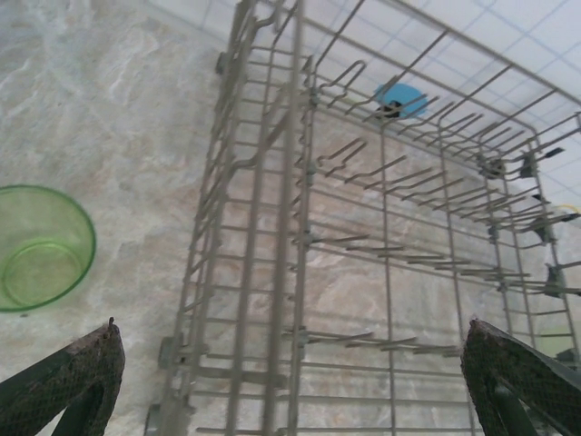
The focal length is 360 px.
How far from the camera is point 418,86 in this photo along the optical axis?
52.1 centimetres

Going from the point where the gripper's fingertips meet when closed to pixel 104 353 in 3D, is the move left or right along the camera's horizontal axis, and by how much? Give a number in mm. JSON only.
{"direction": "left", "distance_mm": 46}

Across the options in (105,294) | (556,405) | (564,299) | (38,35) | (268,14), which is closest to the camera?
(556,405)

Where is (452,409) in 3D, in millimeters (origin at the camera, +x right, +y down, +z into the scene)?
(196, 228, 424)

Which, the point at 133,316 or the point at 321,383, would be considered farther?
the point at 321,383

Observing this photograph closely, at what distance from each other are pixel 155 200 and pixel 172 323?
124 millimetres

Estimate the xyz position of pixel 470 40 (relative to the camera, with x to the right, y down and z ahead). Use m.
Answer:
(0.228, -0.225, 0.442)

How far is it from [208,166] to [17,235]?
18.2 centimetres

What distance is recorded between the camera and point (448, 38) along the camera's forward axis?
1.476ft

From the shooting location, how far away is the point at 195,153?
1.308 feet

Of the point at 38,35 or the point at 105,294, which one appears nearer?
the point at 105,294

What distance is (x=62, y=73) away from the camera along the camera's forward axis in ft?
1.200

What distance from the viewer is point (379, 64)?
1.629 feet

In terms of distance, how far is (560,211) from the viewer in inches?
28.63

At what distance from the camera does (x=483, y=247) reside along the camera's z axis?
0.552m

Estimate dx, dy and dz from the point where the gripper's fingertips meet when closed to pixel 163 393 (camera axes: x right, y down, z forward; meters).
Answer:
(-0.108, 0.114, 0.203)

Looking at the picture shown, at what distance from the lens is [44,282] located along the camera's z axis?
0.296 m

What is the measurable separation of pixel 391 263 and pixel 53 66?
17.55 inches

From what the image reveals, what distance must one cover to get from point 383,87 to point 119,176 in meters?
0.388

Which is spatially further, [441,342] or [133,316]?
[441,342]

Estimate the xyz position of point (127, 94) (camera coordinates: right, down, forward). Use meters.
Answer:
(-0.178, -0.138, 0.389)

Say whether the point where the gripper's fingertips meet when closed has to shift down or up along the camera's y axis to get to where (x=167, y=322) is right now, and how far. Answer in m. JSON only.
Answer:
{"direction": "down", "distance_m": 0.061}

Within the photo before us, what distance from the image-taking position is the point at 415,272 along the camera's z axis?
47.4 centimetres

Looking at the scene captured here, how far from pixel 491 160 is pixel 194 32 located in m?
0.506

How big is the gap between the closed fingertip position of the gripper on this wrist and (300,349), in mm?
254

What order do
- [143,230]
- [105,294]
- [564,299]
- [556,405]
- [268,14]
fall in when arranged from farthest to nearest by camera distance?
1. [564,299]
2. [268,14]
3. [143,230]
4. [105,294]
5. [556,405]

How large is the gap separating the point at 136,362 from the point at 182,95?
292 millimetres
